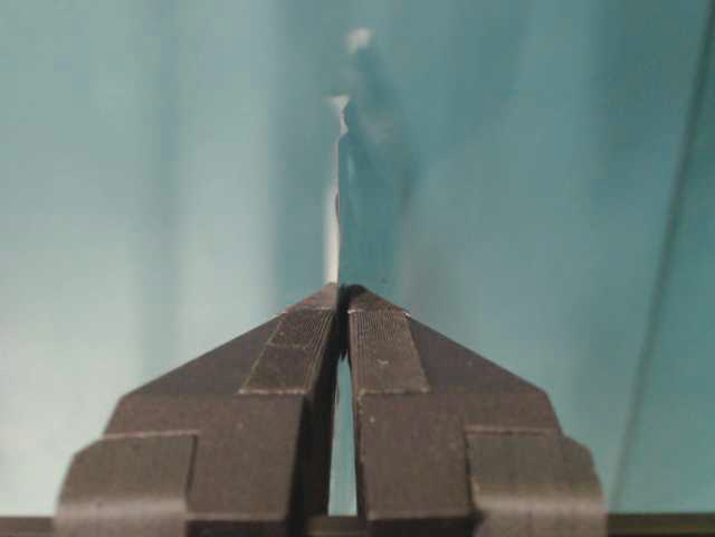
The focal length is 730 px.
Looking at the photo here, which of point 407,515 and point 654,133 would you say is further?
point 654,133

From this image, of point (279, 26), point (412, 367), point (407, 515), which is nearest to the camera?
point (407, 515)

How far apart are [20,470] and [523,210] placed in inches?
11.62

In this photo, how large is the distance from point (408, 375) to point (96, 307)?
0.29m

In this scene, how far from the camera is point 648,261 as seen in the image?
347 millimetres

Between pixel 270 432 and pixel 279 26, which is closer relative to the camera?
pixel 270 432

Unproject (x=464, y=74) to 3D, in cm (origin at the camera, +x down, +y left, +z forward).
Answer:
(-8.9, -4.8, 31.7)

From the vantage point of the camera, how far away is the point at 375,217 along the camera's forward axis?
33.7 centimetres

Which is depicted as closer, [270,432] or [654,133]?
[270,432]

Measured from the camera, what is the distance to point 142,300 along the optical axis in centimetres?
35.5

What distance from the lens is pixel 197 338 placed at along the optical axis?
36.2cm

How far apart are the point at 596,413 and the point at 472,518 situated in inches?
12.66

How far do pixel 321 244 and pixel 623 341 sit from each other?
158 mm

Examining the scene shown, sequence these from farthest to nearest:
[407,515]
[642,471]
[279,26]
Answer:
[642,471], [279,26], [407,515]

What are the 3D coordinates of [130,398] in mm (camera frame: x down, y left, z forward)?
(15, 27, 89)

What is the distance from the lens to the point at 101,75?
1.045ft

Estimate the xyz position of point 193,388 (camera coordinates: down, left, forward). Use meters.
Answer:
(0.014, 0.020, 0.093)

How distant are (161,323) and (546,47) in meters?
0.22

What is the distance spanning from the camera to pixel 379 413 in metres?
0.09

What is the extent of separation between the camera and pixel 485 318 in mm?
358

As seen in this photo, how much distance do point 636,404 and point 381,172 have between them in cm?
17.9

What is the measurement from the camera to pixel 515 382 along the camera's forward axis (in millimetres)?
93

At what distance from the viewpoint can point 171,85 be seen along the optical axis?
12.59 inches
